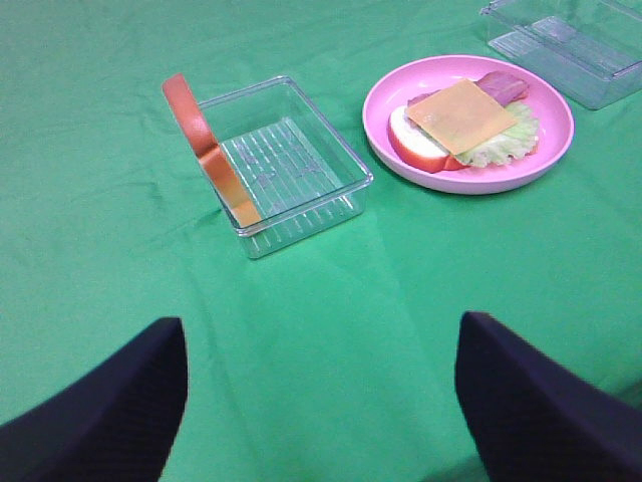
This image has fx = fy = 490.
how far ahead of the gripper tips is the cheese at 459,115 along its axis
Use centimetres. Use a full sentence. The approach depth from the fingertips to the cheese at 459,115 is about 41.0 cm.
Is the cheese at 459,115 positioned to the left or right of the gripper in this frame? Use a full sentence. Relative to my fingers, the cheese at 459,115 is on my right.
